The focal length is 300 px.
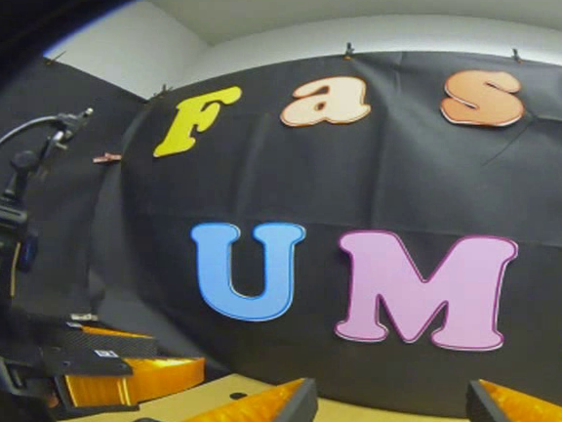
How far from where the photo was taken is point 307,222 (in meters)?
0.669

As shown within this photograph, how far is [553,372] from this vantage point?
31.8 centimetres

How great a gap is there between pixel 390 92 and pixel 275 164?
0.350 metres

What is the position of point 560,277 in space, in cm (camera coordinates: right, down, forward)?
(53.5, 11.6, 36.7)

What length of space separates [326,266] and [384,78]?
0.572m

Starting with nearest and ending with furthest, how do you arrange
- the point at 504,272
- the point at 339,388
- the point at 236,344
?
the point at 504,272 → the point at 339,388 → the point at 236,344

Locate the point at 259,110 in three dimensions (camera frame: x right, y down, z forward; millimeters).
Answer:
(-91, -334, 806)

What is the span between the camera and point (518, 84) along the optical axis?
0.498m

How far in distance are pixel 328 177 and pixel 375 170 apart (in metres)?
0.107

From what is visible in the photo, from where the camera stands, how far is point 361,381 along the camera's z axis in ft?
1.821

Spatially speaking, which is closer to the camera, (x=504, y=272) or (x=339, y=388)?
(x=504, y=272)

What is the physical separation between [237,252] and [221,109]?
512mm

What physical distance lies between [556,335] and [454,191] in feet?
1.366

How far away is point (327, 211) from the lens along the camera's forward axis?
2.130 ft

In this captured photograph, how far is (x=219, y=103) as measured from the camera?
2.868 ft

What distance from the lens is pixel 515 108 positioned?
49.5 centimetres

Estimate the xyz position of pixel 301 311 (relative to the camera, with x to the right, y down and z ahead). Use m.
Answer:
(0.043, 0.258, 0.646)

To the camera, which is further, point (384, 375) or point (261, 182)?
point (261, 182)

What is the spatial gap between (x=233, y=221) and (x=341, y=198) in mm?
294

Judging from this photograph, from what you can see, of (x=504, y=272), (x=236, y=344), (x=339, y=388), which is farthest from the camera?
(x=236, y=344)

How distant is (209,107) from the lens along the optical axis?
87.7 centimetres

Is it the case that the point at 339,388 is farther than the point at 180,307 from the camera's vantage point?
No

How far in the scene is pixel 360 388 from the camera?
555 millimetres
